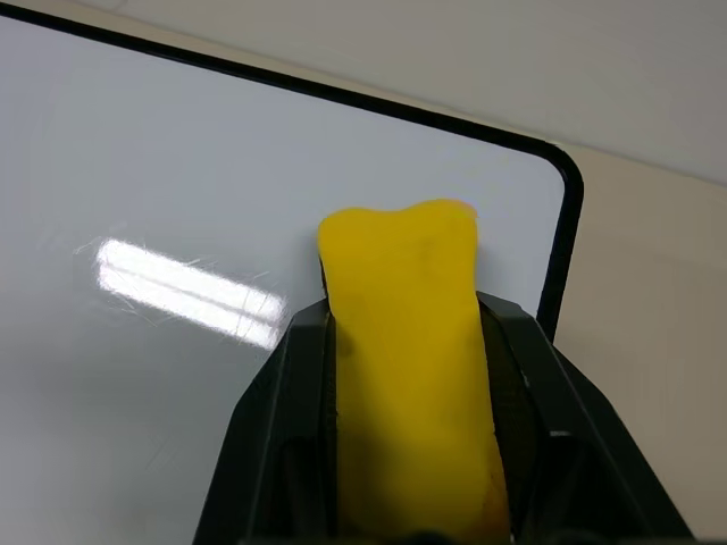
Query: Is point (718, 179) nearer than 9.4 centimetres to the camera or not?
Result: No
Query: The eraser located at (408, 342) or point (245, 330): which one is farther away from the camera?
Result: Point (245, 330)
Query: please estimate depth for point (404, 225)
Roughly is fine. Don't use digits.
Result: Ten centimetres
